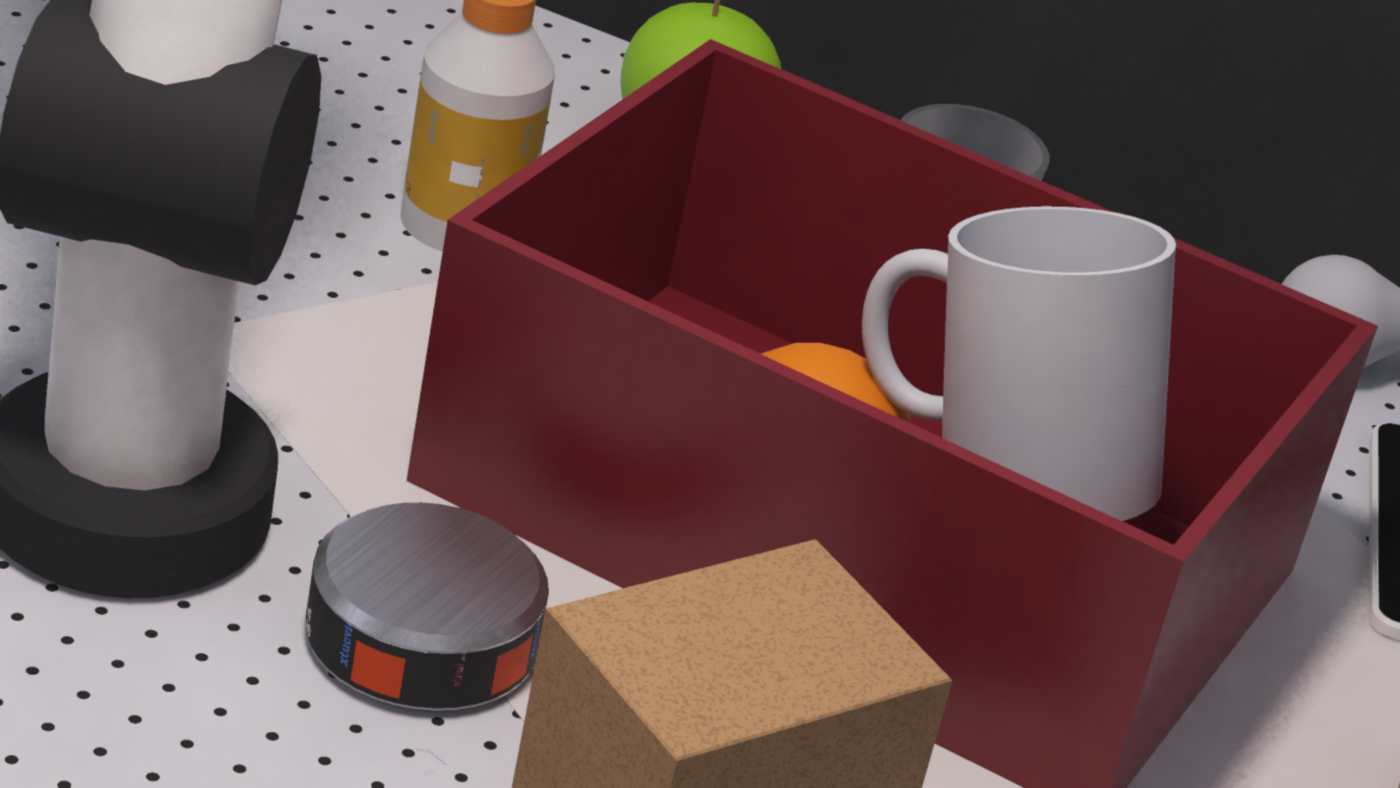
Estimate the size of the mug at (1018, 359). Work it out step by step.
Real size ≈ 11.8 cm
Endpoints: (864, 350), (1168, 368)
Apparent size = √((1168 − 864)² + (368 − 350)²) = 305 px
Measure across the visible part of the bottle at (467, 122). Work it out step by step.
Real size ≈ 5.5 cm
Endpoints: (415, 114), (544, 134)
Apparent size = √((544 − 415)² + (134 − 114)²) = 131 px
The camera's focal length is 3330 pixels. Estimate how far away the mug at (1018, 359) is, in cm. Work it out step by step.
Distance = focal length × real size / apparent size = 3330 × 11.8 / 305 = 128.8 cm
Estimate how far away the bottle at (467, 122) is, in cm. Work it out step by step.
Distance = focal length × real size / apparent size = 3330 × 5.5 / 131 = 139.8 cm
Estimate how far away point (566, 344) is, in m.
1.221
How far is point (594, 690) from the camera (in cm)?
107.3
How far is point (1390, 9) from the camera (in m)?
1.721
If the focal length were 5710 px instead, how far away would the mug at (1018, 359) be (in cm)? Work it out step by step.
Distance = focal length × real size / apparent size = 5710 × 11.8 / 305 = 220.9 cm
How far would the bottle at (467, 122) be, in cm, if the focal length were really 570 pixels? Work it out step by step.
Distance = focal length × real size / apparent size = 570 × 5.5 / 131 = 23.9 cm
